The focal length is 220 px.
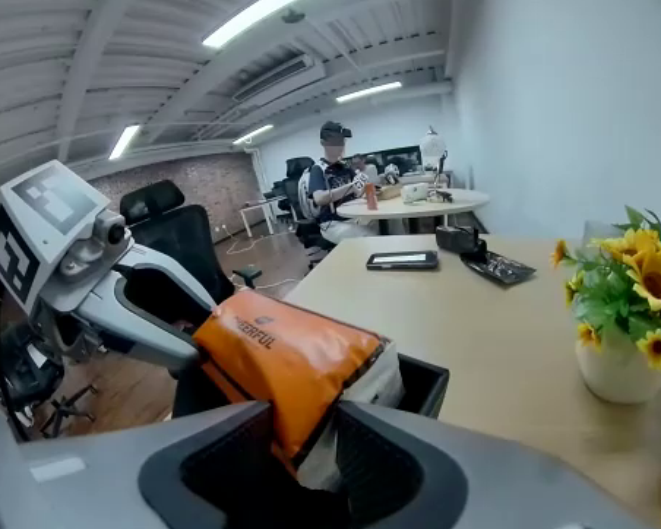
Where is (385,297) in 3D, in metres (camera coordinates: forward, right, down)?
(0.411, 0.105, 0.061)

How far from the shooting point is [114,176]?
10.015ft

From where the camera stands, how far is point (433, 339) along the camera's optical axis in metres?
0.287

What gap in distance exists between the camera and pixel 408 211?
3.599 feet

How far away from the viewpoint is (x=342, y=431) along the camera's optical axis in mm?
88

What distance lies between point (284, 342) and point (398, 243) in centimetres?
60.4

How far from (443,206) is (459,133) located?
167.62 inches

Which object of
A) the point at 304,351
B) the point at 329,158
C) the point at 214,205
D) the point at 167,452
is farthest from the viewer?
the point at 214,205

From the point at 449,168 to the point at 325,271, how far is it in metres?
4.837

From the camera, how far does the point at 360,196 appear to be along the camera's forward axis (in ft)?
5.499

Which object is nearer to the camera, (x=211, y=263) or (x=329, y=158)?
(x=211, y=263)

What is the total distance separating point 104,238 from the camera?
12.3 centimetres

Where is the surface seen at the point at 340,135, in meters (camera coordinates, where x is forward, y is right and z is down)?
(1.627, 0.088, -1.012)

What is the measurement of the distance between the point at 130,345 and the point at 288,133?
19.472ft

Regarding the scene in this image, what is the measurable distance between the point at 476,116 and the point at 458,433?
12.554 ft

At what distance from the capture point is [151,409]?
0.962 metres

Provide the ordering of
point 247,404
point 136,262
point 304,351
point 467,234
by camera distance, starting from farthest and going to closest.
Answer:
point 467,234 > point 136,262 > point 304,351 > point 247,404

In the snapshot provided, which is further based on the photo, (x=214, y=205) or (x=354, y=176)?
(x=214, y=205)

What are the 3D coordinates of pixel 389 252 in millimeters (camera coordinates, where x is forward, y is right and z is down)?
(611, 165, -36)

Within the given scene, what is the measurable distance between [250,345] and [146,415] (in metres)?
1.640

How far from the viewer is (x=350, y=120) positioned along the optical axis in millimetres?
4624

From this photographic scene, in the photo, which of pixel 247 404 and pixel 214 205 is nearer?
pixel 247 404

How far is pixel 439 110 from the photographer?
13.155 ft
